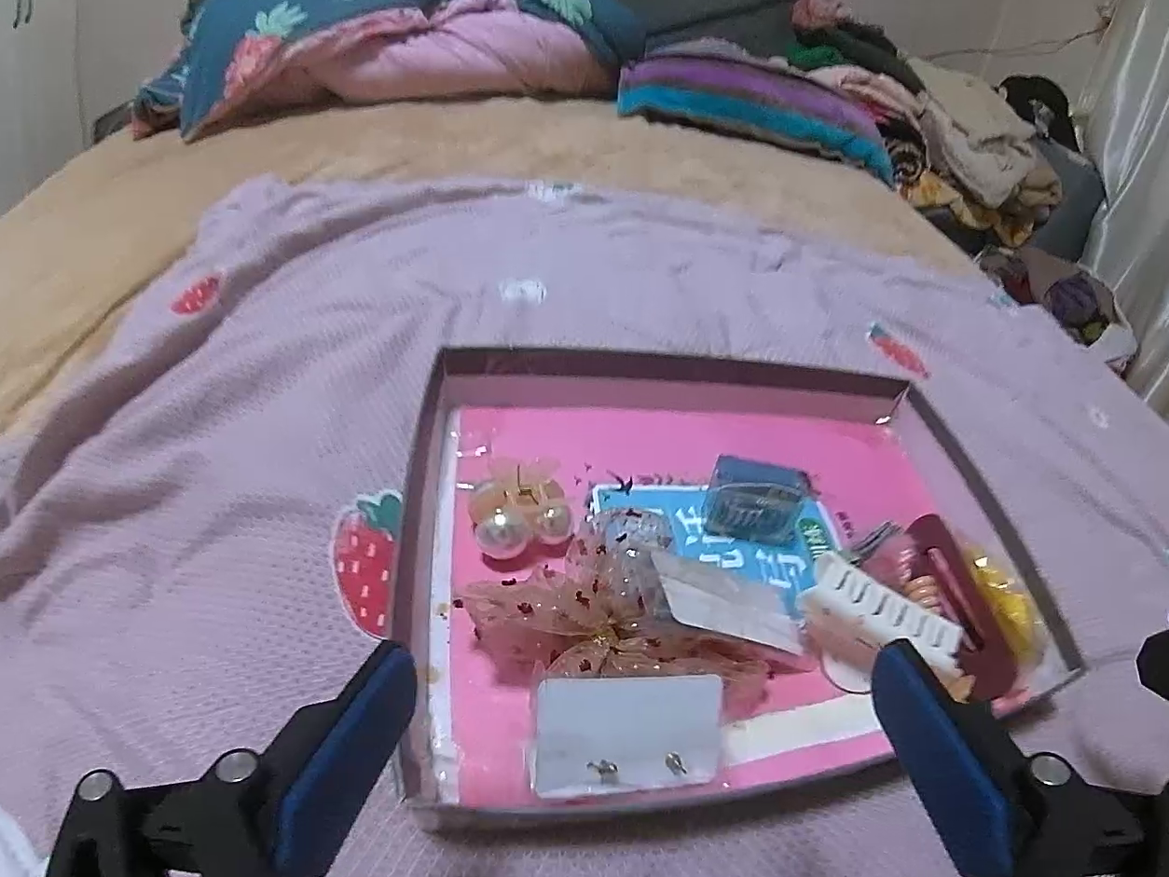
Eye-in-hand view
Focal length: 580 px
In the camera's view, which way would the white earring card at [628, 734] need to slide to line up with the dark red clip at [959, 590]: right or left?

right

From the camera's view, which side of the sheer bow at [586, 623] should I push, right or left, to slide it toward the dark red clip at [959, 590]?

left

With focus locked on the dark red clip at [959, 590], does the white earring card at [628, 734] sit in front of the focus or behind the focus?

in front of the focus

